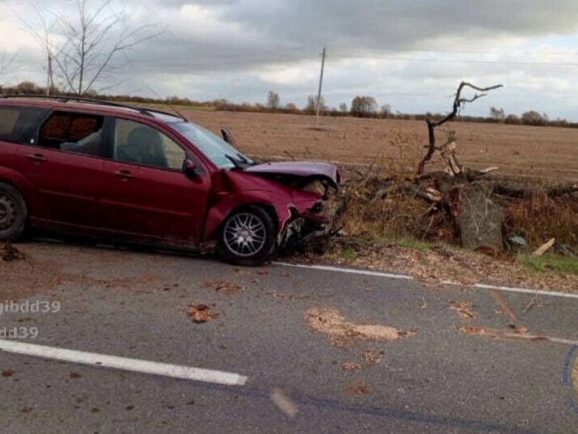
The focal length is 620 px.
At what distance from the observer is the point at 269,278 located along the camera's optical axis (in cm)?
672

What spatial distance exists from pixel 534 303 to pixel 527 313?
422 mm

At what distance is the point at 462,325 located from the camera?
220 inches

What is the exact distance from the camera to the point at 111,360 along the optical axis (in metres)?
4.35

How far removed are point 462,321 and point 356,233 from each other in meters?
3.91

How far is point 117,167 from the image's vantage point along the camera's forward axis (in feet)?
23.5

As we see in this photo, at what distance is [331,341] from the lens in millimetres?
5011

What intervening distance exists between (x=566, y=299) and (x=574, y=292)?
0.42m

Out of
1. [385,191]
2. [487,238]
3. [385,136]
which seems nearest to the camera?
[487,238]

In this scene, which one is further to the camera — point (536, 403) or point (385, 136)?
point (385, 136)

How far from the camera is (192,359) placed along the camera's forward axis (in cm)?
449

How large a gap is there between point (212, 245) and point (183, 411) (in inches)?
140

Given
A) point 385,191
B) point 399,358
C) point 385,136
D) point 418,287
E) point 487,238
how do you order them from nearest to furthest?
point 399,358, point 418,287, point 487,238, point 385,191, point 385,136

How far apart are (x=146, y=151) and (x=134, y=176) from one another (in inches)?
13.4

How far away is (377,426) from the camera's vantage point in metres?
3.70

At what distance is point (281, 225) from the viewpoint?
707 cm

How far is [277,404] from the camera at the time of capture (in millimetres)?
3884

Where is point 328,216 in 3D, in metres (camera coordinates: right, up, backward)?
(0.48, 0.01, -7.69)

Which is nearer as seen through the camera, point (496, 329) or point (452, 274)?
point (496, 329)

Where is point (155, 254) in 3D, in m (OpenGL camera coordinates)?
(-1.60, -0.44, -7.44)

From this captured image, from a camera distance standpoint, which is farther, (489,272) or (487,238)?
(487,238)

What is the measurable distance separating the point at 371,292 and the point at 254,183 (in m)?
1.84

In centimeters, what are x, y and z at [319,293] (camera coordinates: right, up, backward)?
(31, -77, -630)
